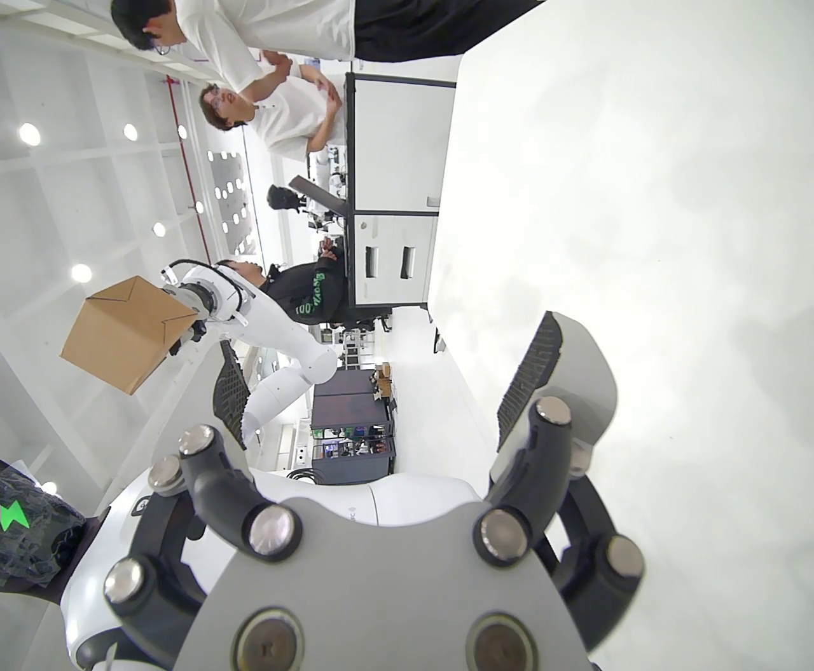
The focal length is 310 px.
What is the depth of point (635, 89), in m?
0.239
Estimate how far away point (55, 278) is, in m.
4.077
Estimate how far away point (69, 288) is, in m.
4.268
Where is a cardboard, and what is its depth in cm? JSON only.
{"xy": [125, 329], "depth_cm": 29.2}
